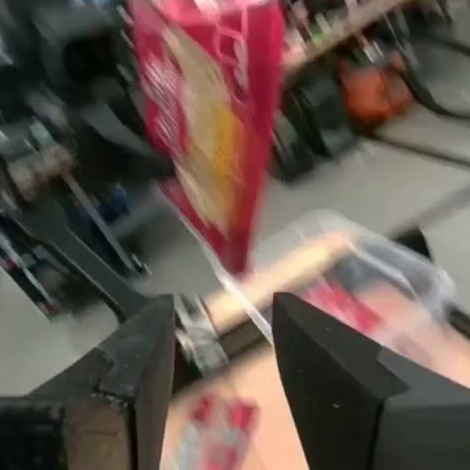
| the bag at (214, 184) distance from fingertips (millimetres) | 110 |
